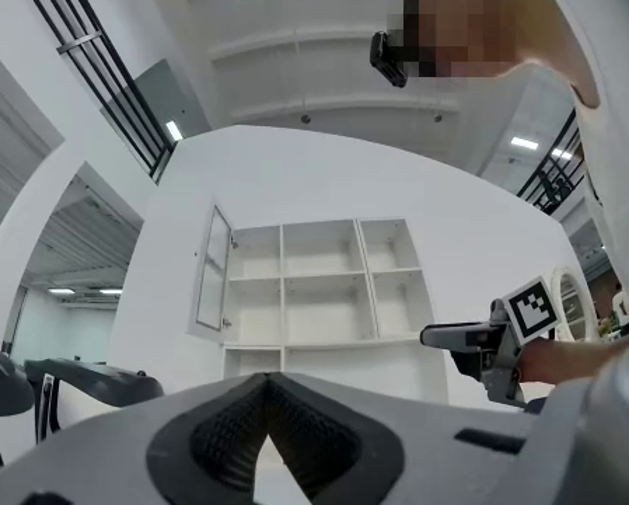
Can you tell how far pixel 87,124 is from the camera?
87.3 centimeters.
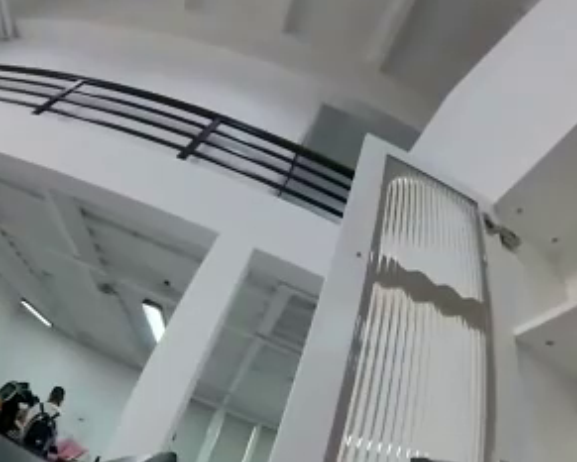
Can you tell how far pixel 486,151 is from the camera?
121.2 centimeters.
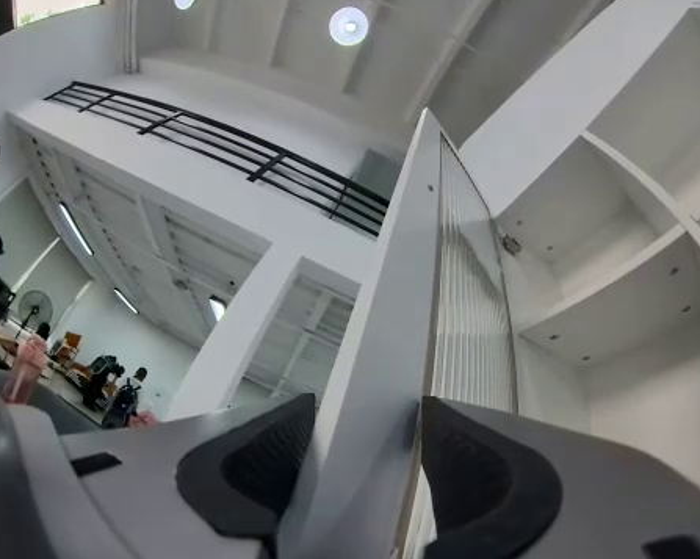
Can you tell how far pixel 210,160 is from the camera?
208.2 centimeters.
